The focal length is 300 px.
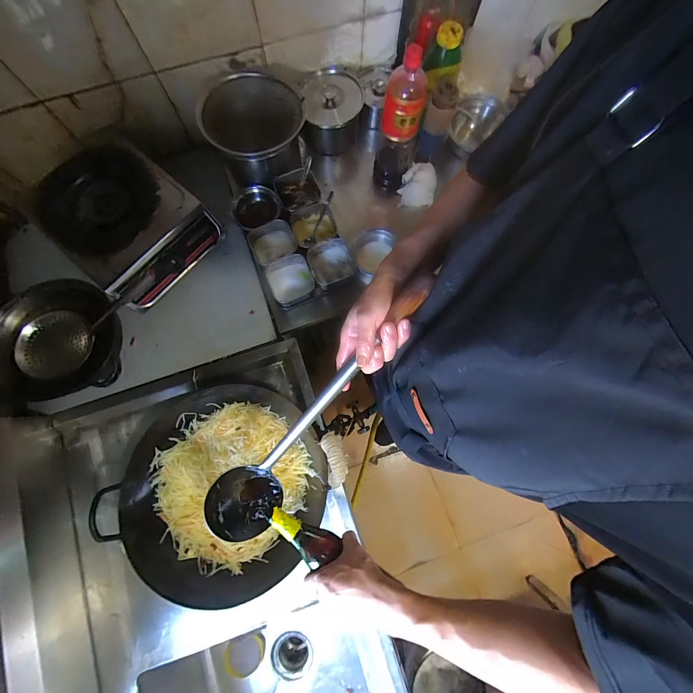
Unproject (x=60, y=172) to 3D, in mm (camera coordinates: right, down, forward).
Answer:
(-662, -404, 692)

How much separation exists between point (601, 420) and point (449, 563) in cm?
167.7

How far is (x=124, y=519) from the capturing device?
1.920ft

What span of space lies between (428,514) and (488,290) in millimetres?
1642

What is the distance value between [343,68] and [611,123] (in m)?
0.832

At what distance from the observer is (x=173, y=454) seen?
0.645 metres

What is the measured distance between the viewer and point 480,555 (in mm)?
1503

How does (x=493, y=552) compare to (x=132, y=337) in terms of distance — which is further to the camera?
(x=493, y=552)

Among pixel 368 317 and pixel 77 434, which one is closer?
pixel 368 317

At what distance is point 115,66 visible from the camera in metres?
0.691

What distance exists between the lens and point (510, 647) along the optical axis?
0.319m

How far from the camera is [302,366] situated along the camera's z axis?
73.2cm

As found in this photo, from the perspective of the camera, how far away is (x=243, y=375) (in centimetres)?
74.0

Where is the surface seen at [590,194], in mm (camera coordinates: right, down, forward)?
(170, -106, 208)

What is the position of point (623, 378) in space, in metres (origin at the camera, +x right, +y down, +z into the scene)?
(0.180, 0.021, 0.194)

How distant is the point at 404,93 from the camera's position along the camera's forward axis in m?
0.599

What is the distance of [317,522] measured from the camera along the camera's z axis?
1.936ft

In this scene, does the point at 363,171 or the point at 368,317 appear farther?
the point at 363,171

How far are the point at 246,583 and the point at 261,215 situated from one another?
85.6 centimetres

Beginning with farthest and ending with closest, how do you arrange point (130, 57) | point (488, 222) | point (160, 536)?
point (130, 57) > point (160, 536) > point (488, 222)

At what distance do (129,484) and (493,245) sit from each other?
755 mm

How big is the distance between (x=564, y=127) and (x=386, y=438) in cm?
141.9

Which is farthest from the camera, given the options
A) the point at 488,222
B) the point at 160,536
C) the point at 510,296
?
the point at 160,536
